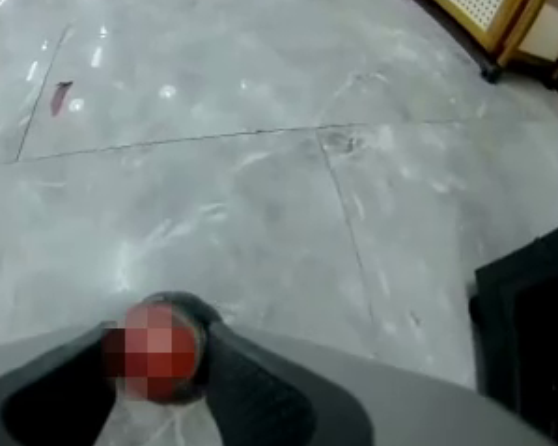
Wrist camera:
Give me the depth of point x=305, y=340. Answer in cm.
Around 26.1 cm.
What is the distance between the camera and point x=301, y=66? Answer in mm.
It's roughly 409 mm from the lens.
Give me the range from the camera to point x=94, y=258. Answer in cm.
24.3 cm.
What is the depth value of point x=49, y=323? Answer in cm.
Depth: 20.9 cm.
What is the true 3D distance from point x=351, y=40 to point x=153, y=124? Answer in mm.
Roughly 381 mm.
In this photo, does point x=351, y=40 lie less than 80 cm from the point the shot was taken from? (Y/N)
Y
